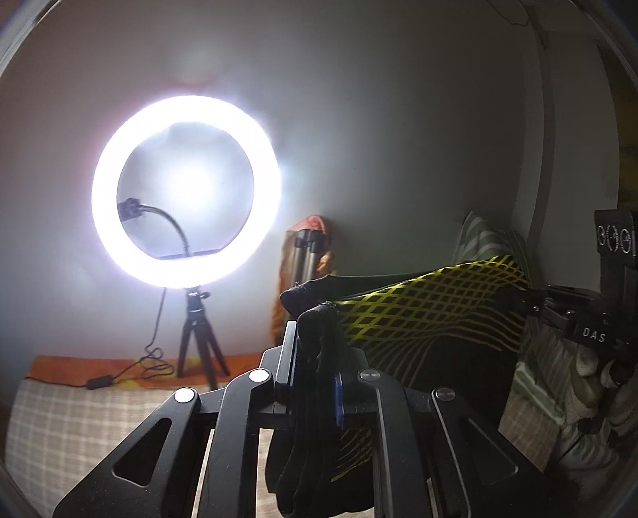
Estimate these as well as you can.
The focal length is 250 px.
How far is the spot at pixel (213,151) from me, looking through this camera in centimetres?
29.1 centimetres
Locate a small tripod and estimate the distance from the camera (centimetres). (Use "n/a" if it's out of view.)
(201,342), 35.1 centimetres
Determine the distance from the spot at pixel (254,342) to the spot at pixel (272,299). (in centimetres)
11.2 centimetres
